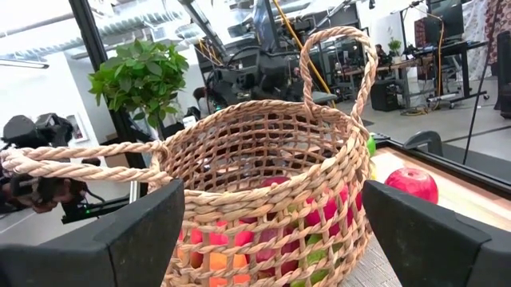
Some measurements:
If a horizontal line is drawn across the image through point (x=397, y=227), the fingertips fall above it.
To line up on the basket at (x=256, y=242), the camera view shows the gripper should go down.
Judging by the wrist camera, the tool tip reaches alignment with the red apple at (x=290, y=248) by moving down.
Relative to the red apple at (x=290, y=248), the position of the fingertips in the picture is higher.
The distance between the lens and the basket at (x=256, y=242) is 8 inches.
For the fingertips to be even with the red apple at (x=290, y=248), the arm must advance 3 inches.
